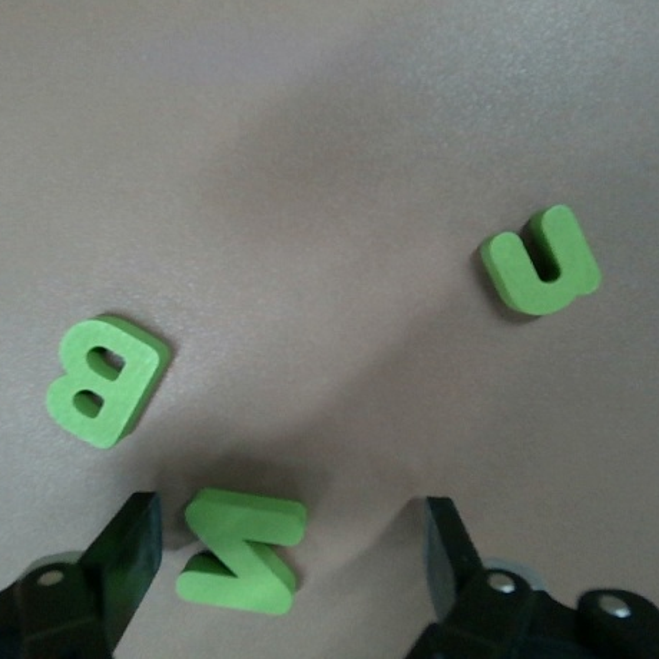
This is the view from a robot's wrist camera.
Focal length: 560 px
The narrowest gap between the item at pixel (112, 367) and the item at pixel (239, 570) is 2.5 cm.
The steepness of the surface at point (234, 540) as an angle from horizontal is 1°.
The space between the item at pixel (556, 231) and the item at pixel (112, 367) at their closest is 8.3 cm.
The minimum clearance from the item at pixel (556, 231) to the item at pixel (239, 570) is 7.5 cm.
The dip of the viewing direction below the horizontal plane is 83°.
